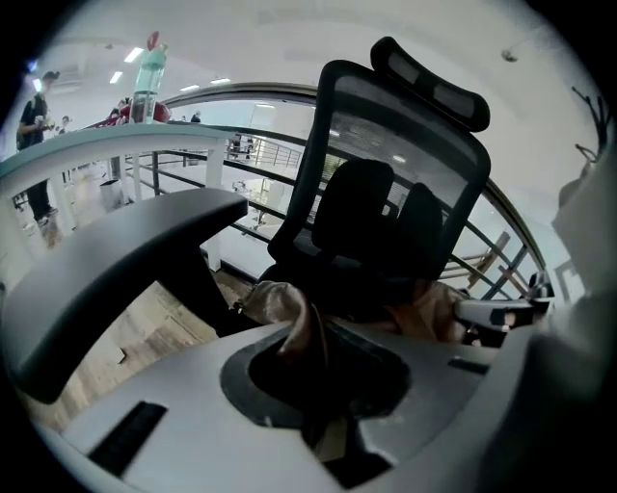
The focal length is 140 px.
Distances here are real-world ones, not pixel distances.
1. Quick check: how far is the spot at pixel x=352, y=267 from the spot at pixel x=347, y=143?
28.1 cm
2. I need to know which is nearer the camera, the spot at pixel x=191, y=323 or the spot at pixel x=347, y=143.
the spot at pixel x=347, y=143
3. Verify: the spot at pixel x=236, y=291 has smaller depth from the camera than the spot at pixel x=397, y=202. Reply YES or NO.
NO
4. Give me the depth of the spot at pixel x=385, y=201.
28.8 cm
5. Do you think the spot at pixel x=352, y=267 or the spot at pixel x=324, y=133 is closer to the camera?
the spot at pixel x=324, y=133
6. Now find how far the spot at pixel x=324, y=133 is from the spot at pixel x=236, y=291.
83.4 cm
